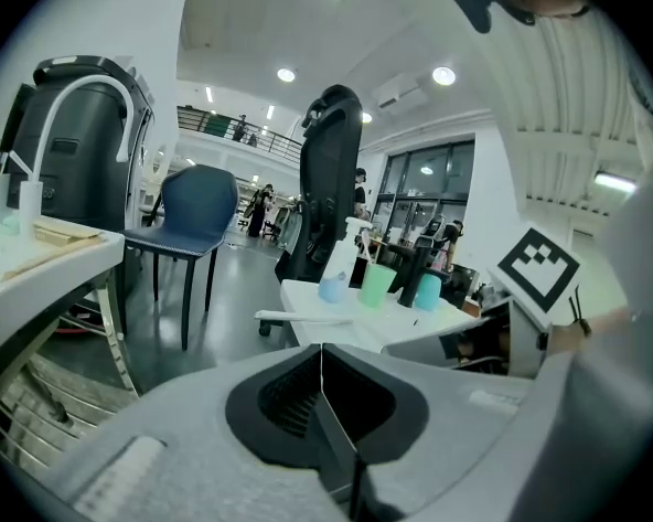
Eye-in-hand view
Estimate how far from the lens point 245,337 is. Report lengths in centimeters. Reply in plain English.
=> From the viewpoint of this photo, point 245,337 is 77.5 cm away.
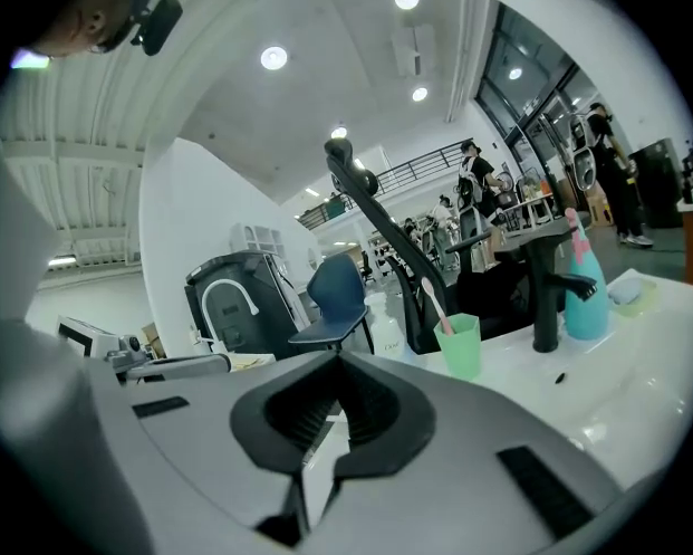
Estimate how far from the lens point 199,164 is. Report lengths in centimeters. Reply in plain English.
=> From the viewpoint of this photo, point 199,164 is 178.8 cm away.
